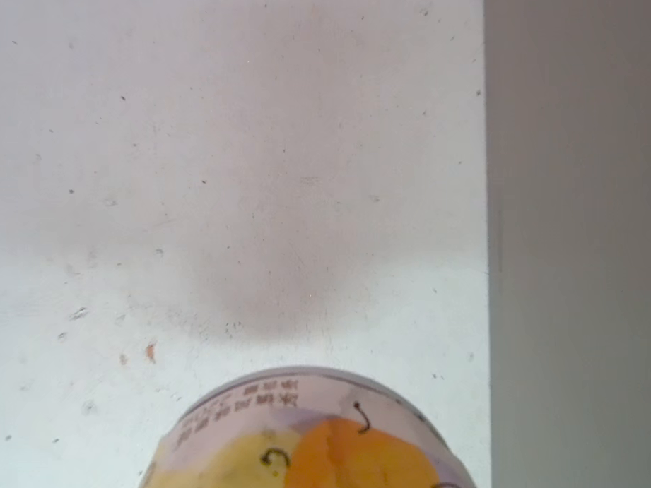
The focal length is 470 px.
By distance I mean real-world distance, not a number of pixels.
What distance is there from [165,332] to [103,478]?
0.067 metres

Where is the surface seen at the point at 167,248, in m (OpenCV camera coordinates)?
(-0.069, 0.003, 0.202)

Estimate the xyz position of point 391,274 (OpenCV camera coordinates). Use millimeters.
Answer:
(28, 13, 208)

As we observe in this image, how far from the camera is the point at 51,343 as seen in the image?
0.196 metres

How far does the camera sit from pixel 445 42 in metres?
0.213

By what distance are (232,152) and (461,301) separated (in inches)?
4.54

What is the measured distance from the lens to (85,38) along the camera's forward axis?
0.663 ft

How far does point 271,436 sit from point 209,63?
17.3 centimetres

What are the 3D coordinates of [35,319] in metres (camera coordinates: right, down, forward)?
(-0.126, 0.031, 0.196)

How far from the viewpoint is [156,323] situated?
20.0 centimetres

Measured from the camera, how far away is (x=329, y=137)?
0.208 m

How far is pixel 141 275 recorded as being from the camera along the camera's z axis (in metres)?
0.201

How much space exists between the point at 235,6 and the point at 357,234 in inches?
4.13

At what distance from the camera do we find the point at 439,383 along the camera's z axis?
0.678 ft

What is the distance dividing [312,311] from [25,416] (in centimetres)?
13.3

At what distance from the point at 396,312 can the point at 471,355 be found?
3.6cm

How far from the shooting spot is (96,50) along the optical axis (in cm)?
20.2

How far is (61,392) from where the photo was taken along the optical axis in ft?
0.644
